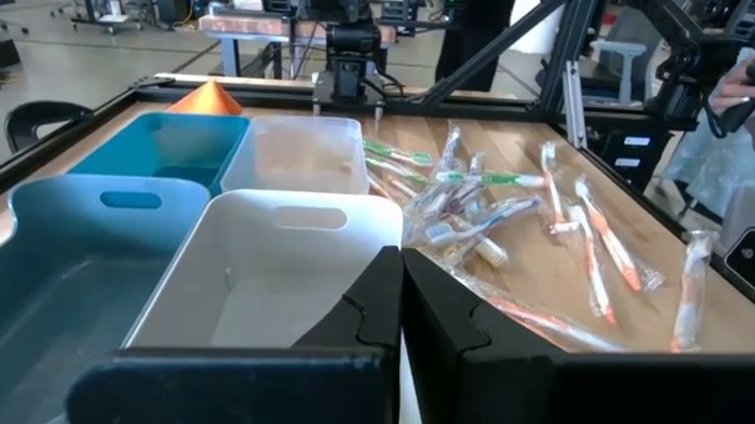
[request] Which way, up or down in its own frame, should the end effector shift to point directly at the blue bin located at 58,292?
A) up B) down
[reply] B
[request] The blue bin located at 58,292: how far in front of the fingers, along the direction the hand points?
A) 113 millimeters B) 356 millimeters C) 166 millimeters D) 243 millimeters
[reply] C
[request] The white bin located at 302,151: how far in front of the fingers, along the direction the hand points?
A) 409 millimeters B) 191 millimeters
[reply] A
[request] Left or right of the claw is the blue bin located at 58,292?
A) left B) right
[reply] A
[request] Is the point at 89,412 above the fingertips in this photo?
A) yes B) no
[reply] B
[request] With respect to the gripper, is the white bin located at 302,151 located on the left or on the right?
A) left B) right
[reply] A
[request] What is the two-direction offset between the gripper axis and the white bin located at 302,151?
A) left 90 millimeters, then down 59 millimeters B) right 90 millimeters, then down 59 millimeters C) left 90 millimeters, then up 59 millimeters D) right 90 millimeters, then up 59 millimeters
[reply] A
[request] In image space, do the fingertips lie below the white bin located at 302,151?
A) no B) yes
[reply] B
